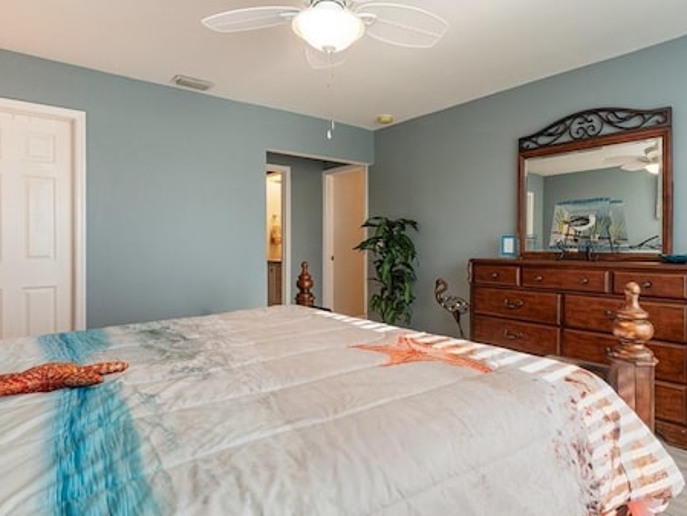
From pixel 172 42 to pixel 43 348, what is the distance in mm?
2153

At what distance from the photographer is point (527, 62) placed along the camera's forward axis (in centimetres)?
301

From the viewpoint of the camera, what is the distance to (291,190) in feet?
18.5

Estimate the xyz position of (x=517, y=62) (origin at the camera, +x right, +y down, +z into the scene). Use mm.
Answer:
(1294, -1450, 3016)

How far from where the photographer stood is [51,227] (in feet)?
11.1

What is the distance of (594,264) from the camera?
2.60 metres

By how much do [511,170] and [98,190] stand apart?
3.34 metres

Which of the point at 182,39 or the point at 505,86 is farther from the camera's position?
the point at 505,86

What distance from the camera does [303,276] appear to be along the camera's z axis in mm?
2879

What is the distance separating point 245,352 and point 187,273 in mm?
2554

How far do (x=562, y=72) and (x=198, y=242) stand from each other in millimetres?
3332

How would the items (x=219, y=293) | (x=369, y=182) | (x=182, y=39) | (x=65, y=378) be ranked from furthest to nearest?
(x=369, y=182)
(x=219, y=293)
(x=182, y=39)
(x=65, y=378)

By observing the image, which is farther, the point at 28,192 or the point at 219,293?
the point at 219,293

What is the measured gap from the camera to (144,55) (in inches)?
124

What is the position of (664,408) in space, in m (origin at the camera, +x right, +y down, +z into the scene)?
(1.83, 0.85, 2.32)

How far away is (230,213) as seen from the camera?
13.3 ft

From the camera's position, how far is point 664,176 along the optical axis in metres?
2.61

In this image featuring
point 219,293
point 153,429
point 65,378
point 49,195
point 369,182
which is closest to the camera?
point 153,429

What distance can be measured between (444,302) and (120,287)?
258 centimetres

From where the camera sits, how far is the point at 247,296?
4.19m

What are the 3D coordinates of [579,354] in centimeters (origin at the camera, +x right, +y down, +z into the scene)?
(154, 63, 269)

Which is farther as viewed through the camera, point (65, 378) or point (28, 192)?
point (28, 192)

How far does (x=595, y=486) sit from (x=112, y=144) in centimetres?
375
